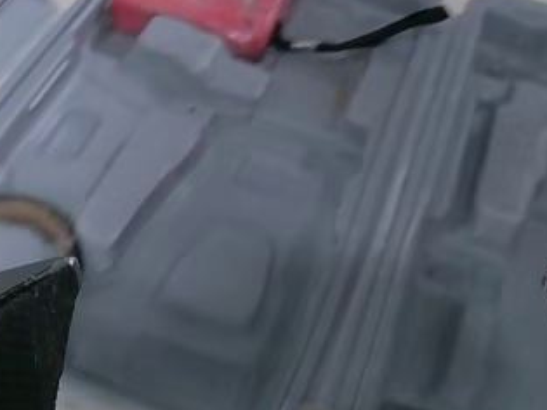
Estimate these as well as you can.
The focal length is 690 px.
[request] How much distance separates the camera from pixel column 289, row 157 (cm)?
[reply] around 22.5cm
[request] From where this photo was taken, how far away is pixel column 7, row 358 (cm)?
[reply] around 7.3cm
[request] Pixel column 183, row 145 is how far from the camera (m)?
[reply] around 0.217m
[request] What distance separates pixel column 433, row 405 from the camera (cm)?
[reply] around 17.6cm
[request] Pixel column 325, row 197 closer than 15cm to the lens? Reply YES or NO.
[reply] NO
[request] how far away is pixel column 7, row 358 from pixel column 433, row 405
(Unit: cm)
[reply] around 13.0cm
